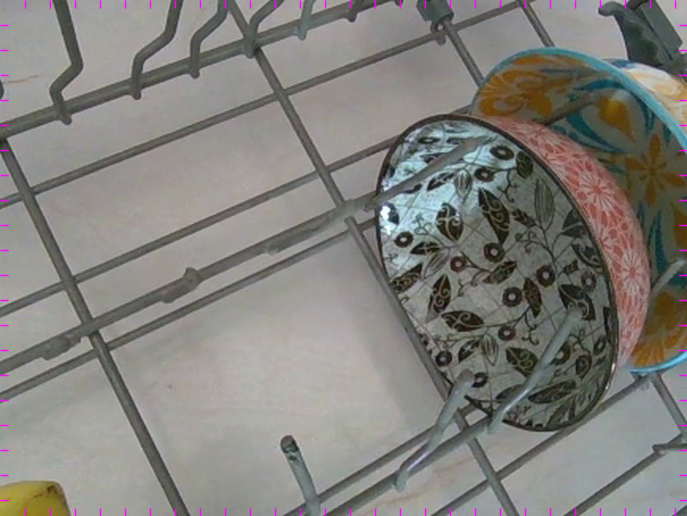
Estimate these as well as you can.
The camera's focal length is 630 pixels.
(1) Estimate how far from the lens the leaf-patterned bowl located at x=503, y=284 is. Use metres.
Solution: The camera is 0.266 m from the leaf-patterned bowl located at x=503, y=284.
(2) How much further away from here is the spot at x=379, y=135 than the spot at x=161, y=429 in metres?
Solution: 0.056 m.
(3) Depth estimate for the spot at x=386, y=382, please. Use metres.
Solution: Somewhere near 0.277 m.
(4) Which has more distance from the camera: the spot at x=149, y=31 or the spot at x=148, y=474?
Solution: The spot at x=149, y=31, by depth.
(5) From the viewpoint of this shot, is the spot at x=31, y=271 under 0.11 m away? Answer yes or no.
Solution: No.
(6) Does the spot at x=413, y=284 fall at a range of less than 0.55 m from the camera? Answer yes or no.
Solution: Yes.
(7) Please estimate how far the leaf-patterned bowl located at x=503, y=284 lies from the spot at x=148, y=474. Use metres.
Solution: Looks like 0.167 m.
